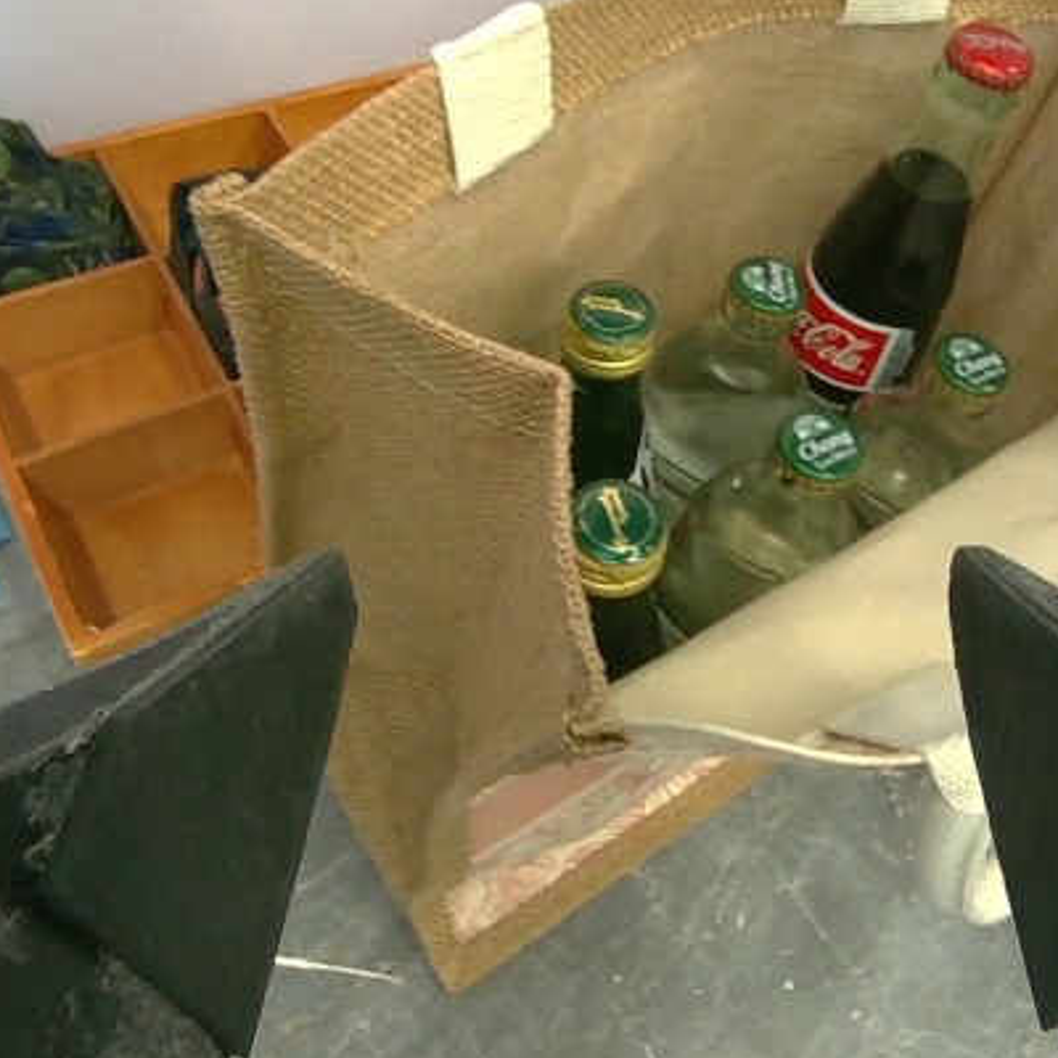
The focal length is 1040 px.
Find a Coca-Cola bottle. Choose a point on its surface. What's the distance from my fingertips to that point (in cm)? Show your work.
Where the fingertips would meet: pixel (644, 567), depth: about 14.9 cm
Coca-Cola bottle: pixel (884, 263), depth: about 36.3 cm
Ahead = object depth - fingertip depth = 36.3 - 14.9 = 21.4 cm
Right of the fingertips: about 8.1 cm
Down from the fingertips: about -7.9 cm
Total distance = sqrt(ahead^2 + right^2 + down^2) = sqrt(21.4^2 + 8.1^2 + (-7.9)^2) = 24.2 cm
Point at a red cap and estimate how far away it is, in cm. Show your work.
Pixel: (990, 54)
Edge pixels: (950, 36), (1030, 76)
Apparent size = sqrt((1030 - 950)^2 + (76 - 36)^2) = 89 px
Physical size: about 2.7 cm
Distance = focal length * physical size / apparent size = 1040 * 2.7 / 89 = 31.6 cm
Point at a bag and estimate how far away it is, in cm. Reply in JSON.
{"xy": [665, 125], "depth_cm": 32.7}
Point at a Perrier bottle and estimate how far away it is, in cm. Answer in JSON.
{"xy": [607, 318], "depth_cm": 29.4}
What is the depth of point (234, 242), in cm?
20.3
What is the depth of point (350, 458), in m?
0.246
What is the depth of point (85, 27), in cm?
47.5
